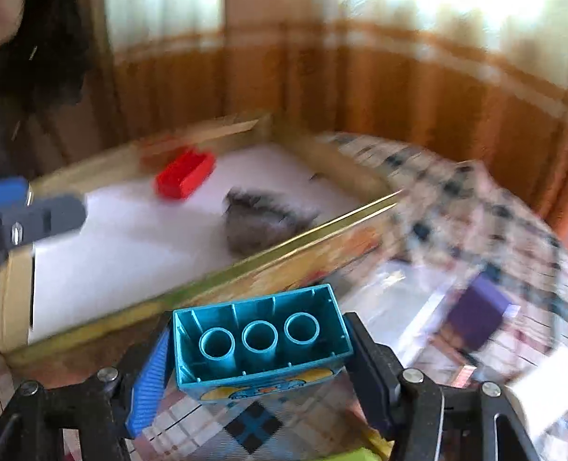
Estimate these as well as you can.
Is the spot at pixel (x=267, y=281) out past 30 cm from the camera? no
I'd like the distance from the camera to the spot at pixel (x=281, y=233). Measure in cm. 18.8 cm
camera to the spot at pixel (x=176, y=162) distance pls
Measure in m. 0.263 m
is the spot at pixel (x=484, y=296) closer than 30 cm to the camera yes
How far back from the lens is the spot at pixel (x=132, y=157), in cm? 25.5 cm
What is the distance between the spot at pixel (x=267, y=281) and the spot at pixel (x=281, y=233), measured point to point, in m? 0.039 m
